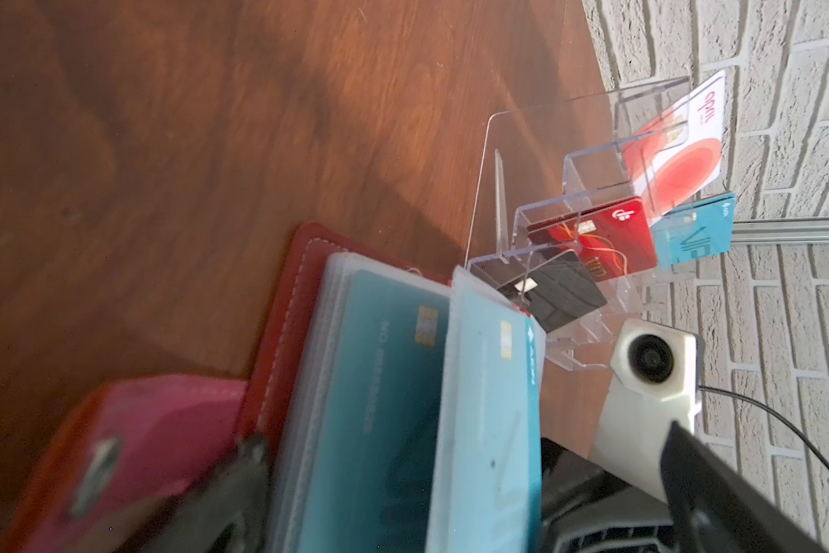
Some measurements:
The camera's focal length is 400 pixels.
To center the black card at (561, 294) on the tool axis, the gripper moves 5.1 cm to the right and 3.5 cm down.
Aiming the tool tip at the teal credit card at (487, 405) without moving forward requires 0.6 cm to the right and 0.5 cm up.
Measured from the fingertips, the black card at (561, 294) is 12.2 cm away.
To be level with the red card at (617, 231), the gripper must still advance 11.5 cm.
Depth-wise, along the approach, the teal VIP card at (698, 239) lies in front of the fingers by 19.7 cm.
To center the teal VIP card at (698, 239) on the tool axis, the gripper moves 17.7 cm to the right and 5.7 cm down.
